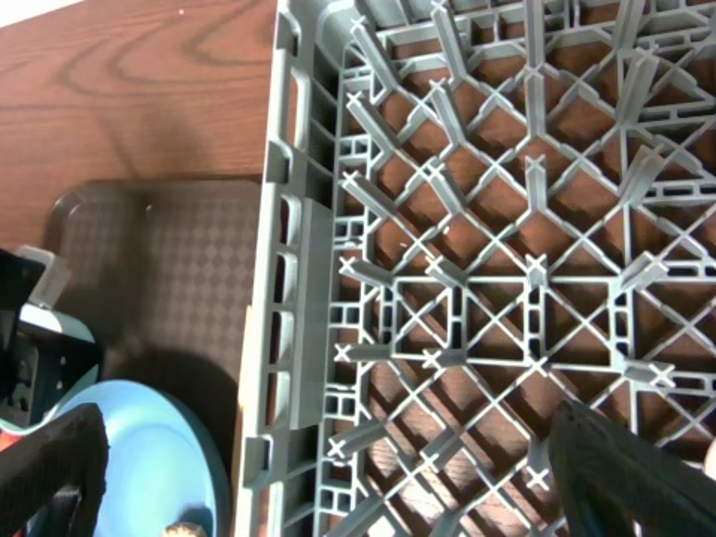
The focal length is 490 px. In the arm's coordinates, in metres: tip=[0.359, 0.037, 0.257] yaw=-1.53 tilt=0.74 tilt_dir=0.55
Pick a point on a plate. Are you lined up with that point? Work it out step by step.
Plate: pixel (166, 478)
Spot straight below the gripper: (486, 388)
Error right in the image ≈ -0.273 m
Error up in the image ≈ -0.084 m
Image right, in the arm's axes = (cos(yaw), sin(yaw)) = (cos(-1.53), sin(-1.53)) = (0.041, -0.999)
Image up, in the arm's axes = (-sin(yaw), cos(yaw)) = (0.999, 0.041)
Move = error right * image right + error up * image up = -0.273 * (0.041, -0.999) + (-0.084) * (0.999, 0.041) = (-0.095, 0.269) m
Goal = tip + move = (0.359, 0.037) + (-0.095, 0.269) = (0.264, 0.306) m
Length of the move = sqrt((-0.095)^2 + 0.269^2) = 0.285 m
Lined up (within 0.02 m)? 0.285 >= 0.02, so no
